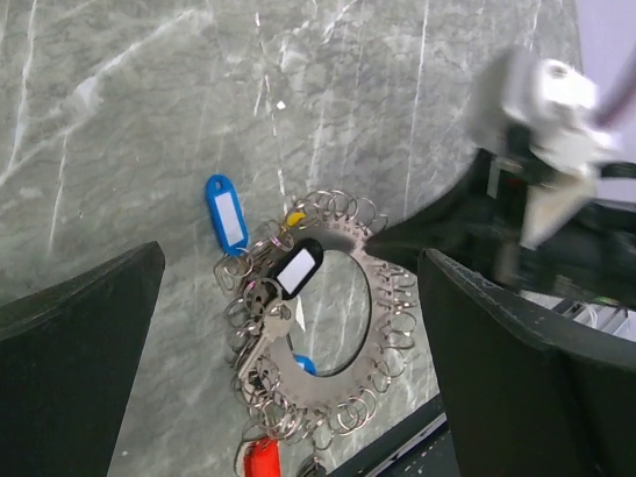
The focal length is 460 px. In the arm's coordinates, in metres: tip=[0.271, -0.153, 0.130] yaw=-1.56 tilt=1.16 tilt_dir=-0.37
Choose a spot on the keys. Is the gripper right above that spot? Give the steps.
Keys: at (266, 328)
Going straight down, the gripper lands at: (146, 255)
Error right in the image: about 0.080 m
Error up in the image: about -0.044 m
Image right, in the arm's axes = (cos(yaw), sin(yaw)) = (cos(-1.56), sin(-1.56)) = (0.011, -1.000)
Image up, in the arm's axes = (-sin(yaw), cos(yaw)) = (1.000, 0.011)
Move = error right * image right + error up * image up = 0.080 * (0.011, -1.000) + (-0.044) * (1.000, 0.011) = (-0.043, -0.080) m
Target = tip + move = (0.271, -0.153) + (-0.043, -0.080) = (0.228, -0.233) m
Distance to move = sqrt((-0.043)^2 + (-0.080)^2) = 0.091 m
Lined up (within 0.02 m)? 0.091 >= 0.02, so no
